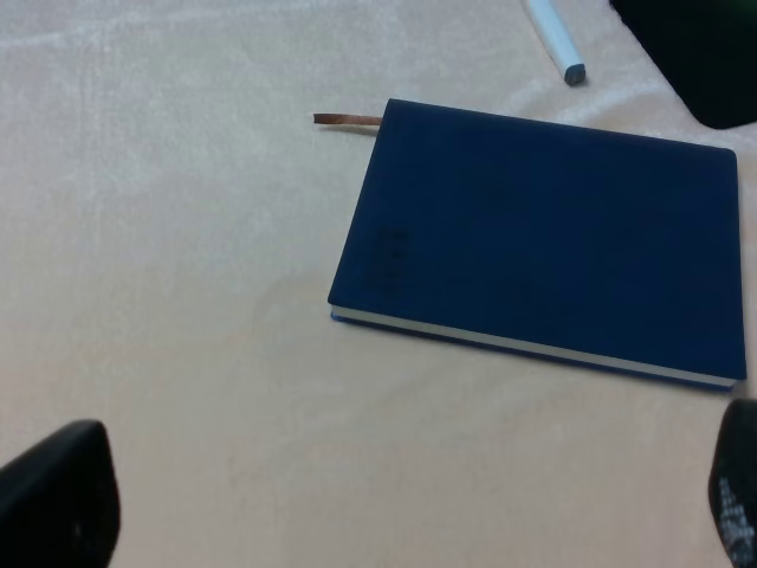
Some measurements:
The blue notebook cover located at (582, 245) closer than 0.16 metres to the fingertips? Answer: no
